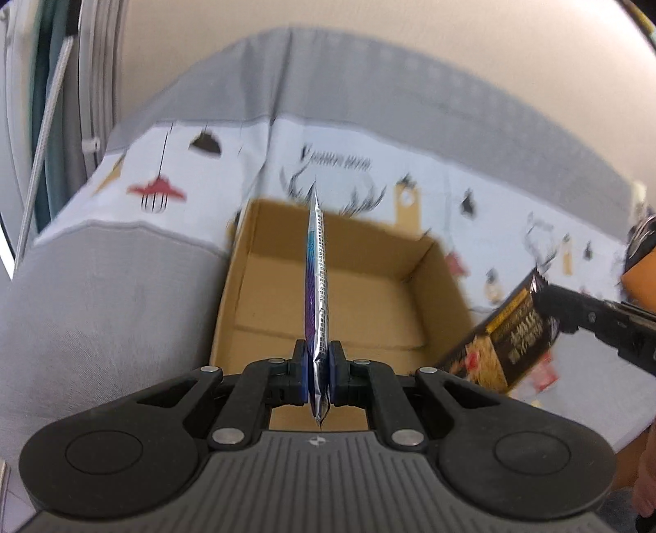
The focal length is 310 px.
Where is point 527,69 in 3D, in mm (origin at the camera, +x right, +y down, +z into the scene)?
(595, -604, 589)

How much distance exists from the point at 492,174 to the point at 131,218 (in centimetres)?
70.3

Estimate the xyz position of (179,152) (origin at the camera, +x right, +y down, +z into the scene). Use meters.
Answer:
(-0.202, -0.173, 0.371)

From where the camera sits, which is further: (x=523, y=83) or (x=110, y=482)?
(x=523, y=83)

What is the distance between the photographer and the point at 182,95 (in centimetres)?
45.3

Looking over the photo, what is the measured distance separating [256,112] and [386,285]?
0.374 meters

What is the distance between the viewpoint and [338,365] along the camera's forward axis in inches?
4.33

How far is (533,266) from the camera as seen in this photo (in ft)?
2.113

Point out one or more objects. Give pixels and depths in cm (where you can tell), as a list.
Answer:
- open cardboard box (361, 304): 43.8 cm
- orange cushion (640, 267)
- grey cover (103, 312)

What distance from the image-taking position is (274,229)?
0.407m

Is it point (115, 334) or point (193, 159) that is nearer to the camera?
point (115, 334)

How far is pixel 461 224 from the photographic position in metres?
0.593

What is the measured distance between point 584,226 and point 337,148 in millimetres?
860

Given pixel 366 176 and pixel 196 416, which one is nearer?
pixel 196 416

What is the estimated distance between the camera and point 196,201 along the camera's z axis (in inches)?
12.76

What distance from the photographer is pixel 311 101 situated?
48.6cm

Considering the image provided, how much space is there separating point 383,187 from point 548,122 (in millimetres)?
585

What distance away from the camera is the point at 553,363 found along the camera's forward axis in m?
0.485
